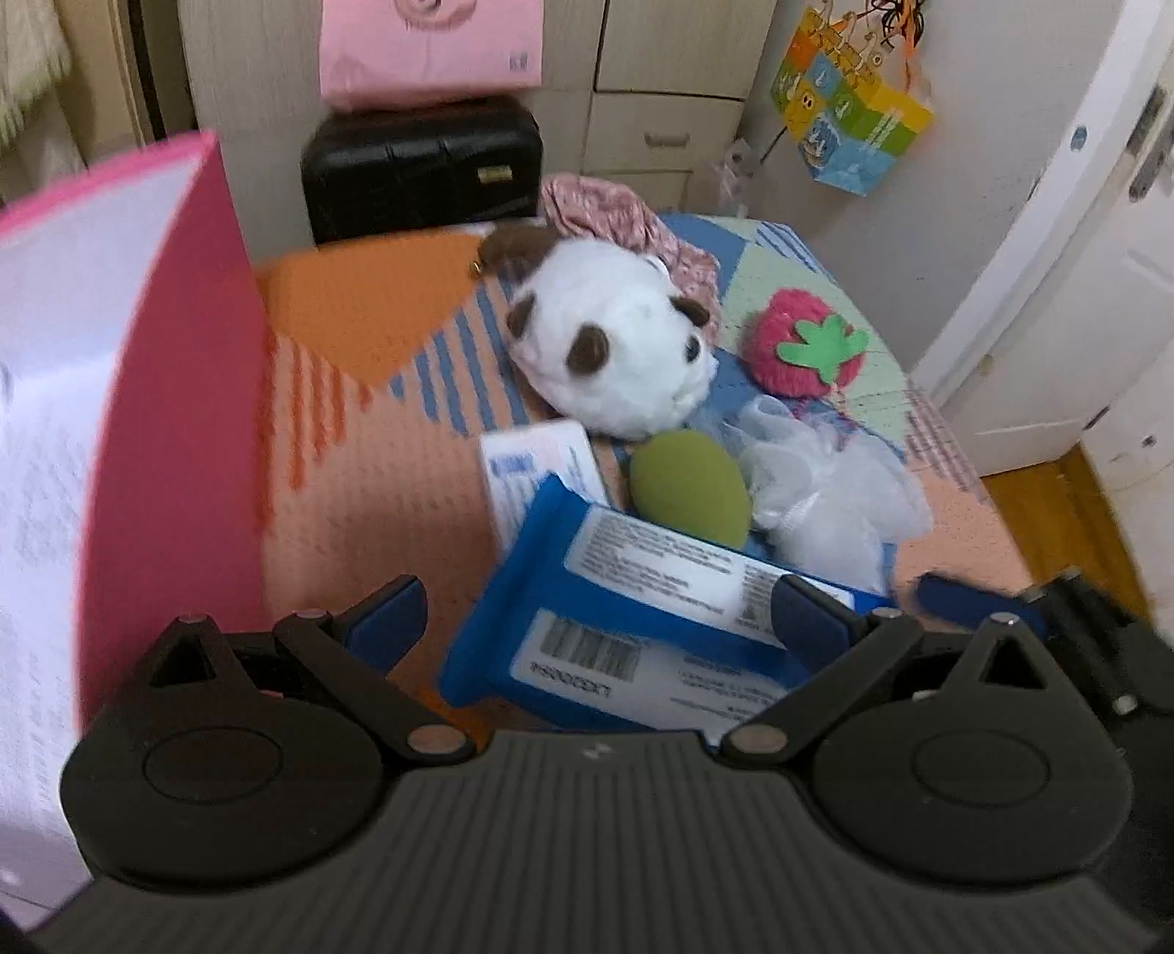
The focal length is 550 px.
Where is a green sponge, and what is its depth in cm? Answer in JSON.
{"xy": [690, 492], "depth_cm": 18.8}
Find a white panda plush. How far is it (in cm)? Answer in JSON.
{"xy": [617, 353], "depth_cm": 18.1}
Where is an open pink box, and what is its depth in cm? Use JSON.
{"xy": [177, 412], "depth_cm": 12.5}
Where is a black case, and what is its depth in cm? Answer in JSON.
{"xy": [419, 169], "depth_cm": 65.7}
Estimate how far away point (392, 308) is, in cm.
26.2
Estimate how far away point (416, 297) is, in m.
0.269
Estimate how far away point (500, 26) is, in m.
0.587
